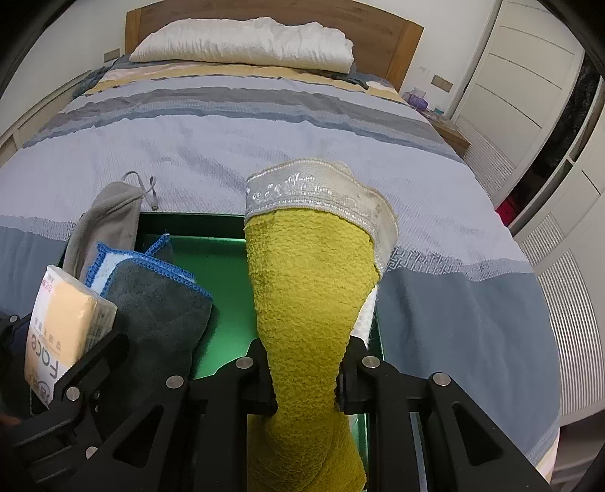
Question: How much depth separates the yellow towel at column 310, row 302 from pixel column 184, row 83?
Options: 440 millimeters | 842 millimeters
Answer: 440 millimeters

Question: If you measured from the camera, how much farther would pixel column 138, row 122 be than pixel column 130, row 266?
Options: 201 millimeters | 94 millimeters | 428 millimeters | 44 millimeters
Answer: 201 millimeters

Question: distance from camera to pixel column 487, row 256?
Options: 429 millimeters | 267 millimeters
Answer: 267 millimeters

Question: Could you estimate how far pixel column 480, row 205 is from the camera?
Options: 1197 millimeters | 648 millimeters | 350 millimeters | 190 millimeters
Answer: 350 millimeters

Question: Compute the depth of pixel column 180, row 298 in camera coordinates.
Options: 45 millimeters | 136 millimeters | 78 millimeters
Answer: 136 millimeters

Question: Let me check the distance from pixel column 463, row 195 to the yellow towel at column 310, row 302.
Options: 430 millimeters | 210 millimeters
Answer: 430 millimeters

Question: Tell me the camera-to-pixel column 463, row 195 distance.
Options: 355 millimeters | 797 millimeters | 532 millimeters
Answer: 355 millimeters

